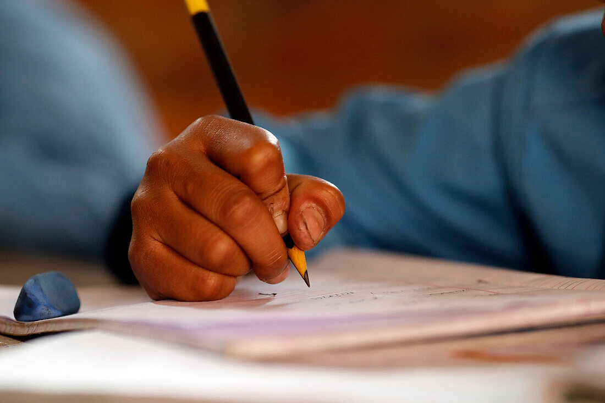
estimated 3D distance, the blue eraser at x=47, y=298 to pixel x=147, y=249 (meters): 0.038
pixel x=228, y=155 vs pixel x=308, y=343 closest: pixel x=308, y=343
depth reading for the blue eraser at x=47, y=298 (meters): 0.252
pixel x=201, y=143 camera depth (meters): 0.264
